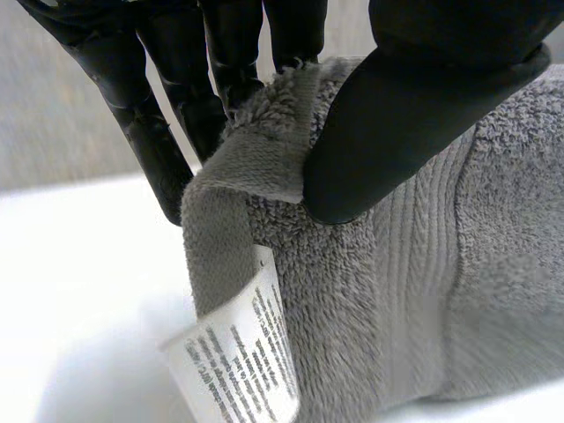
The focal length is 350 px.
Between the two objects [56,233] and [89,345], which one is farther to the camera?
[56,233]

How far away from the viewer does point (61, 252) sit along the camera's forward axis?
1.388 feet

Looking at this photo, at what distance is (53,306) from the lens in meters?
0.343

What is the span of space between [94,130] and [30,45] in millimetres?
143

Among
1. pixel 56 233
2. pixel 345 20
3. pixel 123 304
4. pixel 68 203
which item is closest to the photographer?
pixel 123 304

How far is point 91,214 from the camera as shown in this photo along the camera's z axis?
503 mm

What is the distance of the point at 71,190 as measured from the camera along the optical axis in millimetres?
571

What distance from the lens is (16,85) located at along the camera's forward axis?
0.519m

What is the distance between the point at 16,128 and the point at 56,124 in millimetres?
55

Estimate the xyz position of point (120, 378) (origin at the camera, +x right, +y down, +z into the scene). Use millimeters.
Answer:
(-132, 134, 280)

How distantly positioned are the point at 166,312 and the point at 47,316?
115 mm

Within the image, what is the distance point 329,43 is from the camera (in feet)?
2.312

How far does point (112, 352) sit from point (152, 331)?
0.117 feet

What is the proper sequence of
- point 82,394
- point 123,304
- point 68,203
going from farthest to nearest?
point 68,203 > point 123,304 > point 82,394

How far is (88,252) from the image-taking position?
1.390ft

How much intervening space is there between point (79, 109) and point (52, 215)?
18.5cm

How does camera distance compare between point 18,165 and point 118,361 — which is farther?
point 18,165

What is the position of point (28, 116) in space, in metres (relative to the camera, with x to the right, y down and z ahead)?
(-0.399, -0.154, 0.538)

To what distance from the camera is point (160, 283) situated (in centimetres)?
37.4

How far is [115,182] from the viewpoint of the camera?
602mm

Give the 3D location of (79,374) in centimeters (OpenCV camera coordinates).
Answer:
(-16.7, 13.2, 28.1)

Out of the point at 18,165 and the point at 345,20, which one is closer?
the point at 18,165

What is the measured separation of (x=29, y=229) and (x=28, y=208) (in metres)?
0.071
